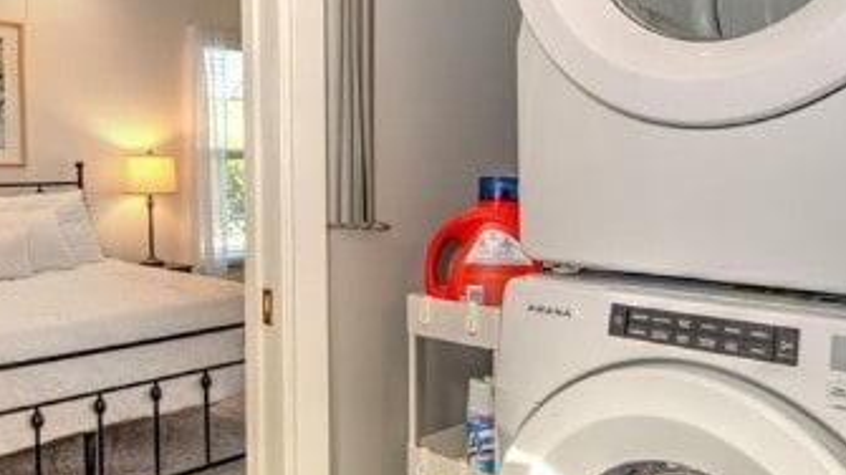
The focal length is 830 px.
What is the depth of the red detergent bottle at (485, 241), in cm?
143.4
